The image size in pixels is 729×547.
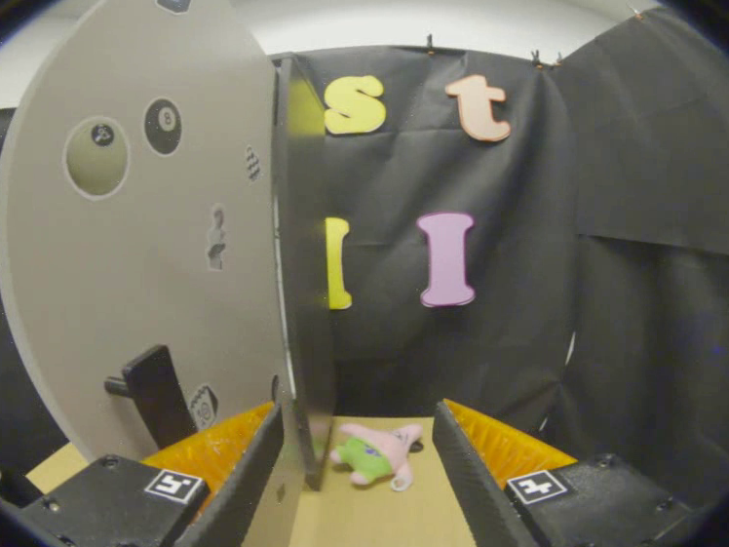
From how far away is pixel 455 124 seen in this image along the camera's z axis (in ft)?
2.605

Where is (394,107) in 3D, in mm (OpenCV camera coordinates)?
(93, -573, 817)

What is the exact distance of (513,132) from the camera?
0.763m

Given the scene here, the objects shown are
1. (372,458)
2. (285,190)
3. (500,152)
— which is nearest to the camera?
(285,190)

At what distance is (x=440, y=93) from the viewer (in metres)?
0.784

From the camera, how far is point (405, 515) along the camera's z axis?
0.449m

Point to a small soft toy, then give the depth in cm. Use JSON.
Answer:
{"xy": [376, 455], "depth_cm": 56.8}

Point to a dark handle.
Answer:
(154, 394)

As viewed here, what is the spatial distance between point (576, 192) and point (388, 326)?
0.764m

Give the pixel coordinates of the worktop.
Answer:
(383, 544)

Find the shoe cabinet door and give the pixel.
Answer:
[140,251]

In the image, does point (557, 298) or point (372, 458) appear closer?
point (372, 458)

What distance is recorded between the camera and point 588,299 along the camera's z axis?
30.19 inches

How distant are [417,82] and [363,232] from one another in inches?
23.04

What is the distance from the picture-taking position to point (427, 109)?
80.0 centimetres

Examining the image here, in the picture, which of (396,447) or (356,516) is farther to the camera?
(396,447)

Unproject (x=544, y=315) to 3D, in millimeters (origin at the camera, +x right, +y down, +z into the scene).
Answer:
(557, 143, 848)

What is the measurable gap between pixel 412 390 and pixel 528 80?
4.137 ft

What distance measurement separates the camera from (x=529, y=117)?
73.2 cm

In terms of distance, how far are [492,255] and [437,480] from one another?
2.308 feet

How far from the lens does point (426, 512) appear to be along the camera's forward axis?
45.4 cm
